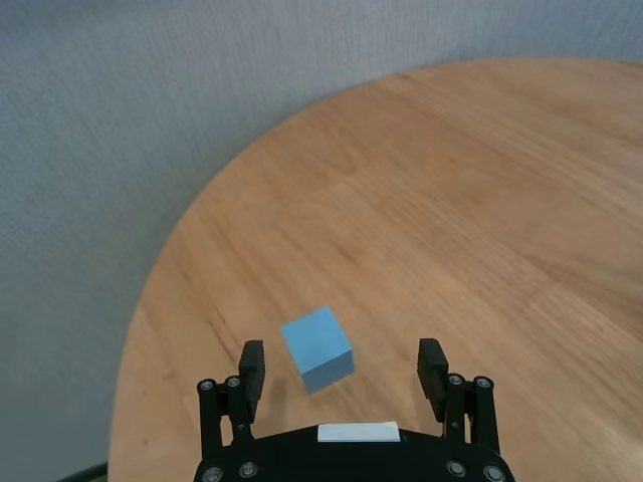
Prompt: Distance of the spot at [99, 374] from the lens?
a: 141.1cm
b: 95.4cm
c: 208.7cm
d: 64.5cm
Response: d: 64.5cm

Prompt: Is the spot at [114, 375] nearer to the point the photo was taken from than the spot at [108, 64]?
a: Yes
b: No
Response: b: No

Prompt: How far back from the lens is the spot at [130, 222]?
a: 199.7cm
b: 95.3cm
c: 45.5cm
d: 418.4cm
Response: c: 45.5cm

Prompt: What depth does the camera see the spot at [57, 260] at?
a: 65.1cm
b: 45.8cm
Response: b: 45.8cm

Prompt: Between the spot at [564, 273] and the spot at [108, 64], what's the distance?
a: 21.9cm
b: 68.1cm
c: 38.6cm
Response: c: 38.6cm

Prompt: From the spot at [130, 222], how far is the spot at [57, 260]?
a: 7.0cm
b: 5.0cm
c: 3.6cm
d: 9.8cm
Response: d: 9.8cm

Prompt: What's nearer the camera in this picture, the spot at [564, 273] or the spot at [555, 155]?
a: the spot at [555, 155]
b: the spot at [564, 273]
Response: b: the spot at [564, 273]

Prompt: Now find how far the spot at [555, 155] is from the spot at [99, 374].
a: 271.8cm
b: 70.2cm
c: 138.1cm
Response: b: 70.2cm

